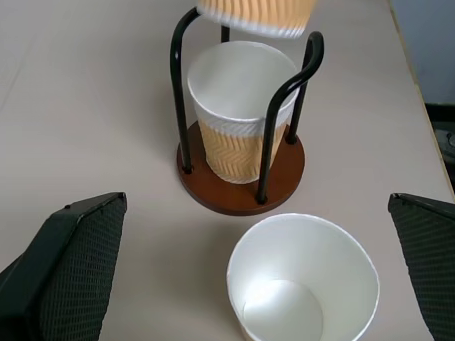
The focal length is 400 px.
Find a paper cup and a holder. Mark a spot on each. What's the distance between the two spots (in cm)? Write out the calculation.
Paper cup: pixel (235, 78), depth ≈ 27.6 cm
Holder: pixel (232, 199), depth ≈ 29.6 cm
Gap across the image ≈ 8.6 cm
Depth gap = 29.6 − 27.6 = 2.0 cm
Straight-line distance = √(gap across the image² + depth gap²) = √(8.6² + 2.0²) = 8.8 cm
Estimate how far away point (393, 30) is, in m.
0.403
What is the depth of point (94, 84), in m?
0.362
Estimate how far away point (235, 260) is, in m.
0.215
